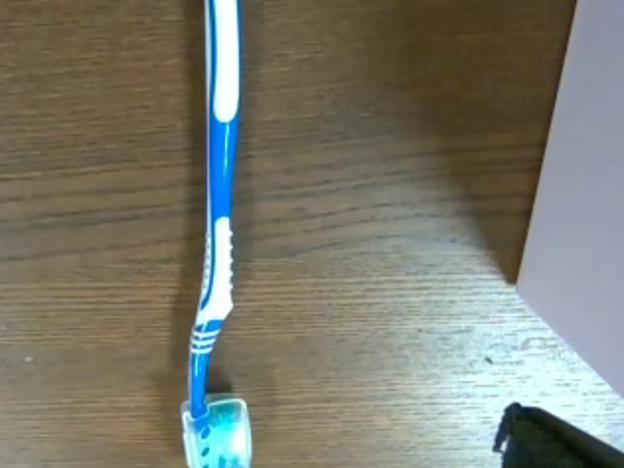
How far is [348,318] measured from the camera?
0.24m

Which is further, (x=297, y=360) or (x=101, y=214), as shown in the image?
(x=297, y=360)

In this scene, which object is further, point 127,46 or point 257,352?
point 257,352

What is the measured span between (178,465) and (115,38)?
0.542 feet

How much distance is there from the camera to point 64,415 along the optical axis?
0.764 feet

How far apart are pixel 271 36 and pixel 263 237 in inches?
2.61

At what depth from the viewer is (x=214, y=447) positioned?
23.4 cm

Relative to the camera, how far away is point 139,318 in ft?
0.73

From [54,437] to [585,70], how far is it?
221mm

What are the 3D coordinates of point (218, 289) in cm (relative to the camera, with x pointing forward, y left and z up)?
(21.0, 3.1, -1.8)

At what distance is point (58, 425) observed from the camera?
0.768ft

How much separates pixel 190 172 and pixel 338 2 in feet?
0.23

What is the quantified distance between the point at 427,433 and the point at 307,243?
99mm

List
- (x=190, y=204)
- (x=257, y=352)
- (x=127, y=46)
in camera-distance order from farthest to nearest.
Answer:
(x=257, y=352) > (x=190, y=204) > (x=127, y=46)

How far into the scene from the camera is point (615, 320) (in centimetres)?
19.0

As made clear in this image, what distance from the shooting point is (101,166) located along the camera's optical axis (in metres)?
0.20

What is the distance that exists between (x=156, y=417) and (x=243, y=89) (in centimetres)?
12.9

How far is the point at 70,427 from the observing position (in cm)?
23.6

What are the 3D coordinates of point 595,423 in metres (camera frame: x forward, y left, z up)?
(0.279, -0.111, -0.075)

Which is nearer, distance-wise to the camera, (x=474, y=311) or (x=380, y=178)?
(x=380, y=178)

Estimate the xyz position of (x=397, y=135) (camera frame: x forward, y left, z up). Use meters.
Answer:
(0.213, -0.027, 0.032)

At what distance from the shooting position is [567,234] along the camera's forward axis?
212 millimetres

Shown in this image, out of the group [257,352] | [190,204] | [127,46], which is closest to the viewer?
[127,46]
